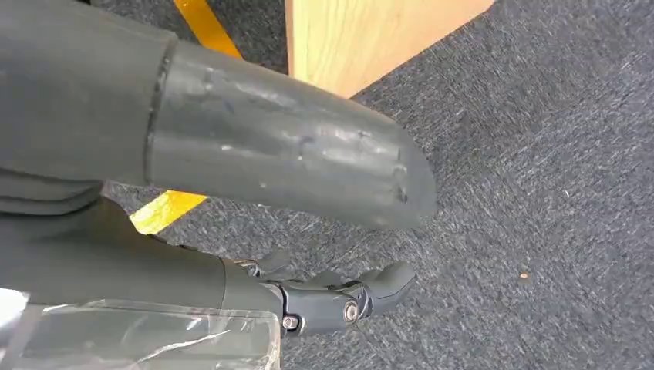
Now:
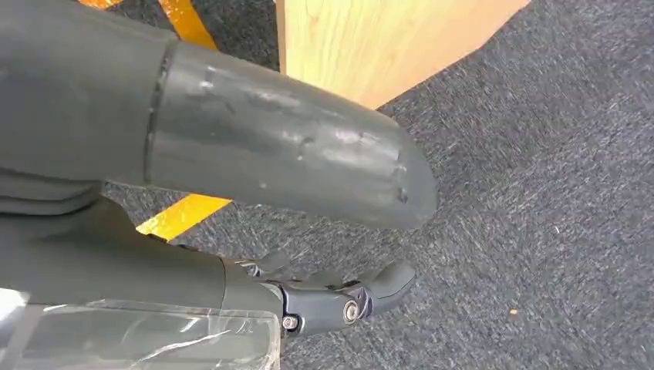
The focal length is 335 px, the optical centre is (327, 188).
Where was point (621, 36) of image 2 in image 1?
out of view
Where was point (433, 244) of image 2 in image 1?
[443, 212]
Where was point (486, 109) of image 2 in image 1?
[494, 74]
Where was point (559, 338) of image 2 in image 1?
[569, 300]
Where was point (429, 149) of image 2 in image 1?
[437, 116]
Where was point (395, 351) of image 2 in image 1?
[407, 317]
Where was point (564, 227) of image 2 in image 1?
[574, 190]
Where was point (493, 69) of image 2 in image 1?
[500, 32]
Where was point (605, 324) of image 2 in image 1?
[615, 285]
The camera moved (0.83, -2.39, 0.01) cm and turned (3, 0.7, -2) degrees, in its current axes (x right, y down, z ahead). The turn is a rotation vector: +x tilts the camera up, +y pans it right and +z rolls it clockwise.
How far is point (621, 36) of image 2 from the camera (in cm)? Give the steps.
In image 1: out of view, so can't triangulate
Depth by eye ~ 85.8 cm
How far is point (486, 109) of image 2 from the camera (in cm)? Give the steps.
In image 1: (494, 74)
Lens distortion: small
Corrected for the turn = (494, 74) rotated by (-3, -0.7, 2) degrees = (490, 100)
Shift in y = 100 - 109 = -9 px, too small to triangulate
Depth by eye ~ 77.6 cm
